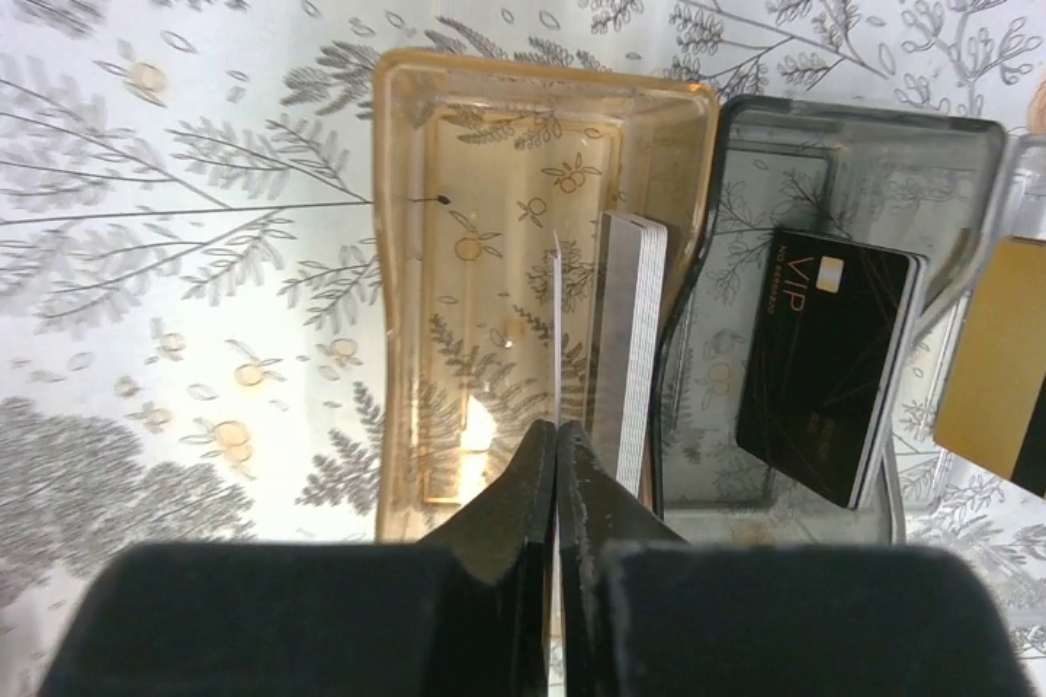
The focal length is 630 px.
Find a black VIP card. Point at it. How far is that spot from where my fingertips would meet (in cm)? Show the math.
Where the fingertips would meet: at (557, 433), depth ≈ 14.9 cm
Black VIP card: at (834, 315), depth ≈ 20.8 cm
Ahead = object depth − fingertip depth = 20.8 − 14.9 = 5.9 cm
Right of the fingertips ≈ 9.2 cm
Down from the fingertips ≈ -3.2 cm
Total distance = √(ahead² + right² + down²) = √(5.9² + 9.2² + (-3.2)²) = 11.4 cm
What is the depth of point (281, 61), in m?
0.190
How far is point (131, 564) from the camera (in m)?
0.033
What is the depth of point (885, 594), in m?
0.032
